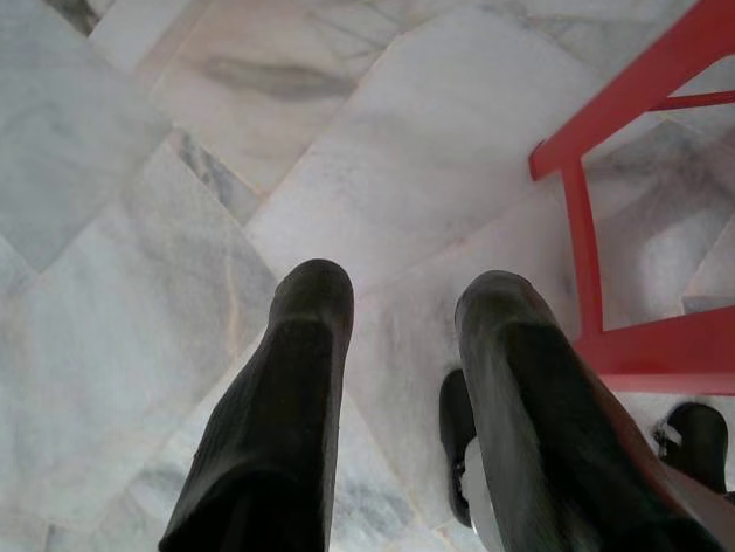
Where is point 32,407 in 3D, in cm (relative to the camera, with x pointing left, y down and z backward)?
(50.6, 19.8, -70.8)

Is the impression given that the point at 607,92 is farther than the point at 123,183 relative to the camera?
No

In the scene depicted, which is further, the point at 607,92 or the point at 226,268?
the point at 226,268

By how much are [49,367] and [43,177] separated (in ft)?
0.997

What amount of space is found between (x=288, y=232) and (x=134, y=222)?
0.243 meters

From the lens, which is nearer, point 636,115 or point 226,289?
point 636,115

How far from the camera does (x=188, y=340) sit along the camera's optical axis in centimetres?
69.0

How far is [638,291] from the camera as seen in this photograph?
626 millimetres

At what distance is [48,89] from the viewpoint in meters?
0.784

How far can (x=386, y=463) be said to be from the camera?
63.8 cm

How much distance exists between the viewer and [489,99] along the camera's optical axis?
0.678m

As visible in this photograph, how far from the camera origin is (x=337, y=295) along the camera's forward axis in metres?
0.091

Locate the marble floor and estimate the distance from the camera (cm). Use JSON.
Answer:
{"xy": [136, 170], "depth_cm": 73.1}

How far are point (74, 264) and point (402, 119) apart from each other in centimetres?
54.9

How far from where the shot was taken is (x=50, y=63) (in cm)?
79.1

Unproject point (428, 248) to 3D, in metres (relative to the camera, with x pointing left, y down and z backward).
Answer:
(-0.085, -0.038, -0.664)

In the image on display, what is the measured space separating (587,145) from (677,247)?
0.243m

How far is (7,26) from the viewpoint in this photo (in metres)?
0.818
